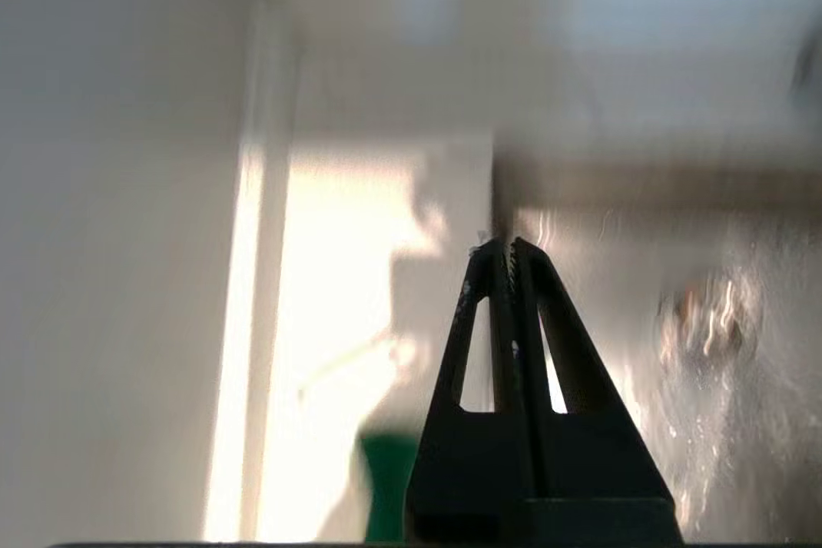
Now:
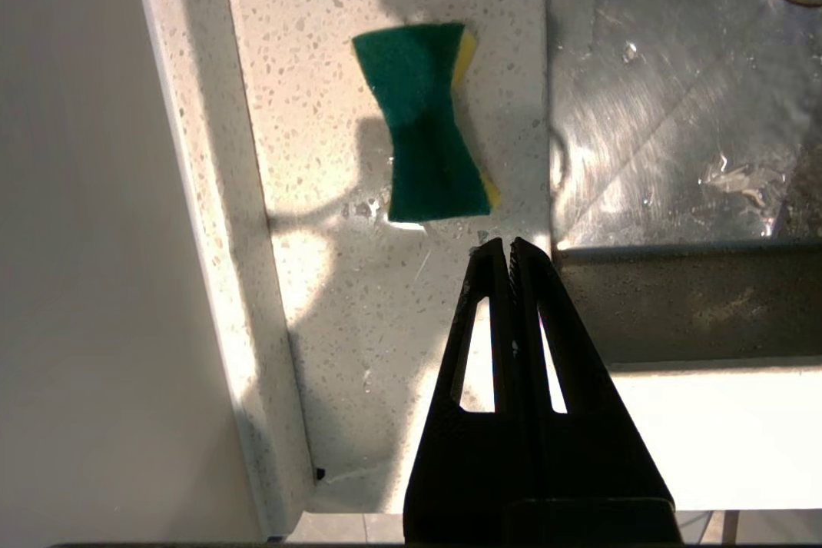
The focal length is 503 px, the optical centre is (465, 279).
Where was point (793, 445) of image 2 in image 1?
out of view
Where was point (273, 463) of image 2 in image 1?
out of view
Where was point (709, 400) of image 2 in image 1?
out of view
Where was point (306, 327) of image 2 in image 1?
out of view
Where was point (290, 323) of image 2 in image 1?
out of view
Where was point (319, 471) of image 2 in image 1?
out of view
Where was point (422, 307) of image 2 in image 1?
out of view
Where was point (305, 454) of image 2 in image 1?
out of view
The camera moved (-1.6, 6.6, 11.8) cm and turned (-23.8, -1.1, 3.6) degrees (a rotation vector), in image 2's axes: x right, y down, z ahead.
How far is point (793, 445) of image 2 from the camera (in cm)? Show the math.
Match in image 1: out of view, so can't triangulate
Estimated depth ≈ 29.3 cm
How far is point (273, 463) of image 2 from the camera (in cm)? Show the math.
Match in image 1: out of view, so can't triangulate
Estimated depth ≈ 27.8 cm
